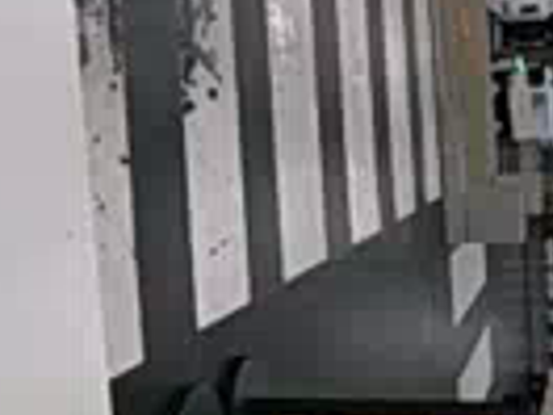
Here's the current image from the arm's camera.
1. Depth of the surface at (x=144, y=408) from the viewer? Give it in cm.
233.0 cm
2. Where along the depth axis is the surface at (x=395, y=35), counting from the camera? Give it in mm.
5220 mm
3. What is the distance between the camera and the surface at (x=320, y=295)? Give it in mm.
3721 mm
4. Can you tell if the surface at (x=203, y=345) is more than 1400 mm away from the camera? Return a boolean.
true
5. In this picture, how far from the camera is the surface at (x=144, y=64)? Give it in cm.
236.3 cm
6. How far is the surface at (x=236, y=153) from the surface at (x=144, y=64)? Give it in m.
0.633 m
